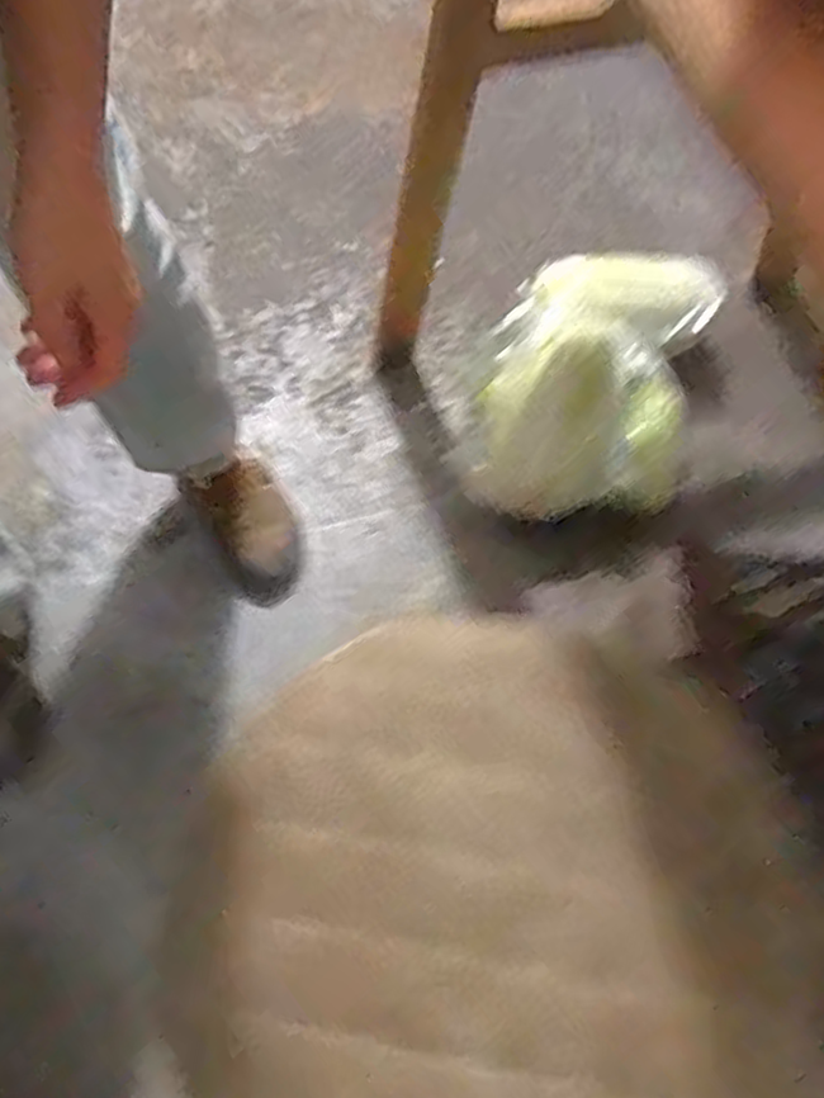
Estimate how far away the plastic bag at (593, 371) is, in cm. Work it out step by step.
Edges: (578, 253), (578, 511)
True span ≈ 31.4 cm
Span in the image = 511 - 253 = 258 px
Focal length ≈ 870 px
Distance from the camera = focal length × true span / span in the image = 870 × 31.4 / 258 = 105.9 cm
